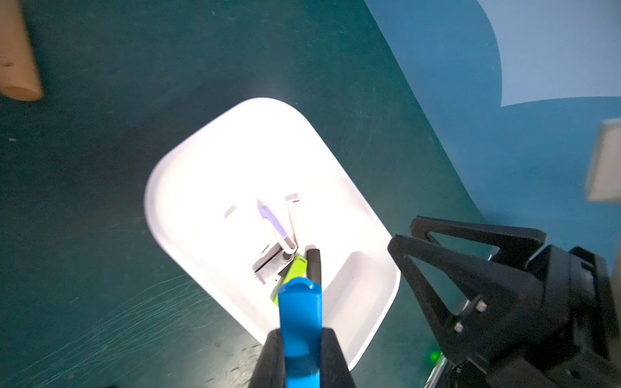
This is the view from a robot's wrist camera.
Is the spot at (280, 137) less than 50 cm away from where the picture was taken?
yes

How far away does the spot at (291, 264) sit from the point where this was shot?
25.3 cm

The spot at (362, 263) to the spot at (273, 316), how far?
13.2 cm

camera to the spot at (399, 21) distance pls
36.1 cm

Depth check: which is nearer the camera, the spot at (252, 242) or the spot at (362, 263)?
the spot at (252, 242)

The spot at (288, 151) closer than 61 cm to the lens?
yes

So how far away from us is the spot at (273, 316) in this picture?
23.8 cm

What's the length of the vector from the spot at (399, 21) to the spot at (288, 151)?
30.0 cm

